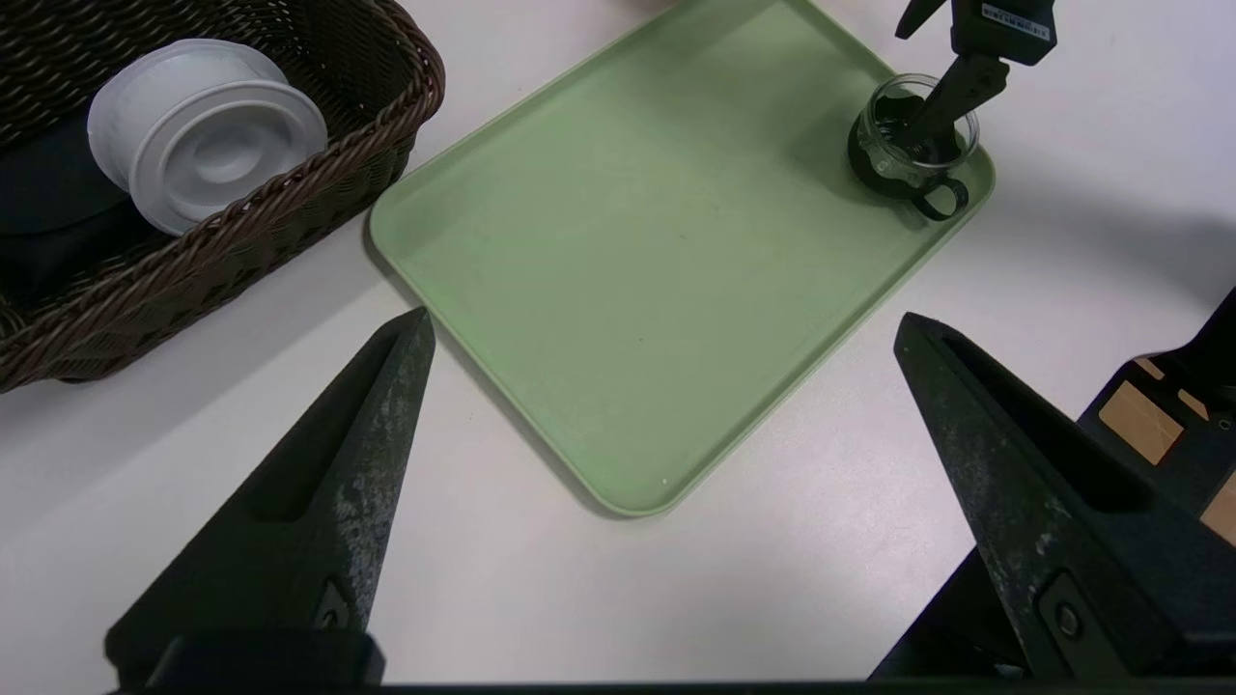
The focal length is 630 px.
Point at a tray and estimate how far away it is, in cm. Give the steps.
Position in the image: (645, 247)
Edges: (555, 82), (823, 359)
Size in the image = √((823 − 555)² + (359 − 82)²) = 385 px
True size ≈ 27.2 cm
Distance from the camera = focal length × true size ÷ size in the image = 630 × 27.2 ÷ 385 = 44.5 cm
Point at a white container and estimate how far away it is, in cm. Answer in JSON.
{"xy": [204, 126], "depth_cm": 30.4}
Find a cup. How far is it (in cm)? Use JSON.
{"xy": [903, 172], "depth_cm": 40.5}
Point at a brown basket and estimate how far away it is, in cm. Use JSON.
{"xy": [358, 59], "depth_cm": 38.0}
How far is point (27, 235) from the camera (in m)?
0.334
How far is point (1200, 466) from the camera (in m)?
0.395
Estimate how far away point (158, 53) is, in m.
0.299
